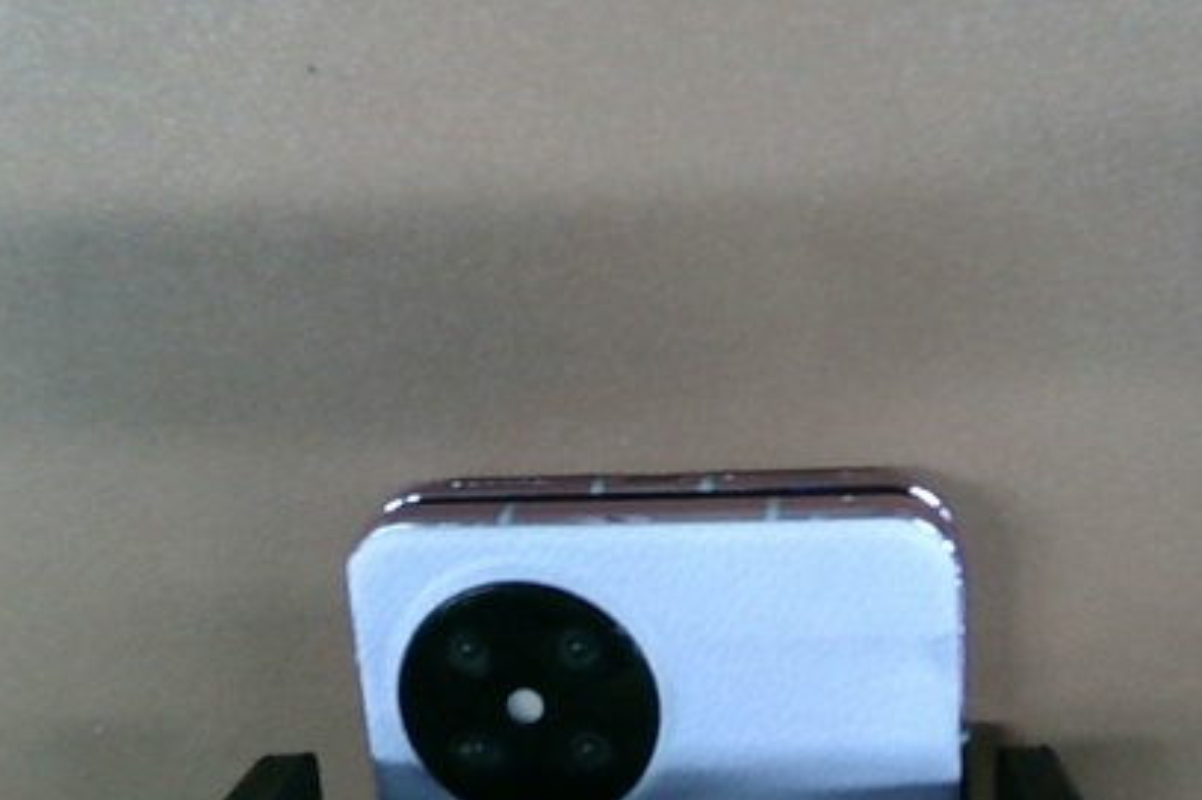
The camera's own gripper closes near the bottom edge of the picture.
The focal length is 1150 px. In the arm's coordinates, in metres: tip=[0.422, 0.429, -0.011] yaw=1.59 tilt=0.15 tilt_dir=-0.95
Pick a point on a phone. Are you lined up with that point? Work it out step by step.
Phone: pixel (665, 698)
Where the gripper would land: (661, 771)
Error right in the picture ~ 0.007 m
Error up in the picture ~ 0.028 m
Picture right, in the arm's axes = (cos(yaw), sin(yaw)) = (cos(1.59), sin(1.59)) = (-0.019, 1.000)
Picture up, in the arm's axes = (-sin(yaw), cos(yaw)) = (-1.000, -0.019)
Move = error right * picture right + error up * picture up = 0.007 * (-0.019, 1.000) + 0.028 * (-1.000, -0.019) = (-0.028, 0.006) m
New position = tip + move = (0.422, 0.429) + (-0.028, 0.006) = (0.394, 0.435) m
Distance to move = sqrt((-0.028)**2 + 0.006**2) = 0.029 m
Lined up (within 0.02 m)? 0.029 >= 0.02, so no
